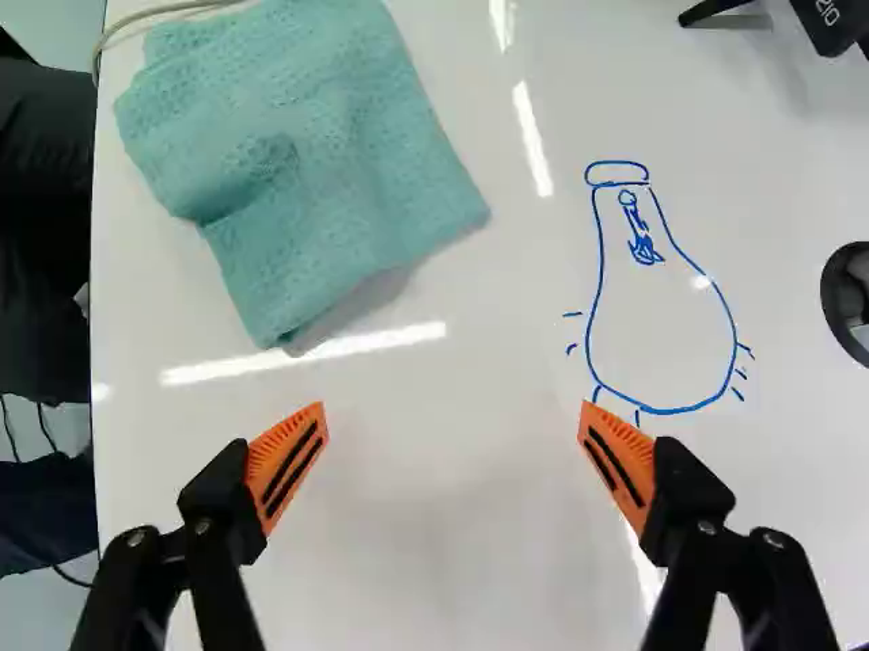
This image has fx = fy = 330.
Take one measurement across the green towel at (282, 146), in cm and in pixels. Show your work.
Physical size ≈ 17.5 cm
Edges: (173, 213), (413, 68)
Size in pixels = √((413 − 173)² + (213 − 68)²) = 280 px
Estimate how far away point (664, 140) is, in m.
0.223
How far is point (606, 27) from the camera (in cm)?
24.0
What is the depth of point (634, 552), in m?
0.177
